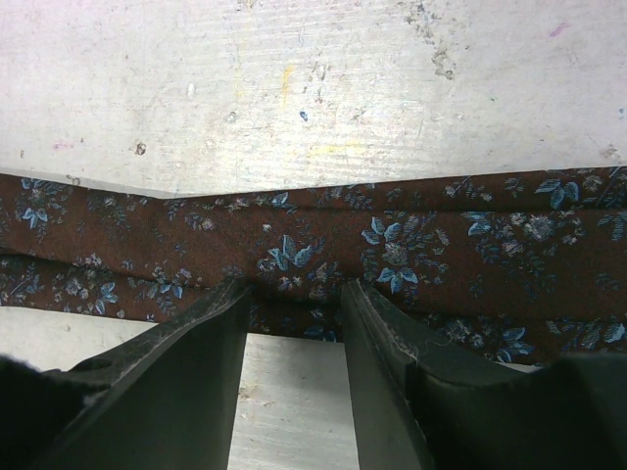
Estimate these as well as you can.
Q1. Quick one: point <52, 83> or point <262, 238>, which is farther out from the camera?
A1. point <52, 83>

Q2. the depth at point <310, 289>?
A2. 15.1 cm

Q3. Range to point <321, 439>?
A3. 16.2 cm

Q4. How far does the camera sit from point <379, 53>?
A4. 14.9 cm

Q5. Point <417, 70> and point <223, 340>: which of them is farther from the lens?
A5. point <417, 70>

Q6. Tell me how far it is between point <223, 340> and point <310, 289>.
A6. 5.1 cm

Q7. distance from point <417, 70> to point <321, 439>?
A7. 13.9 cm

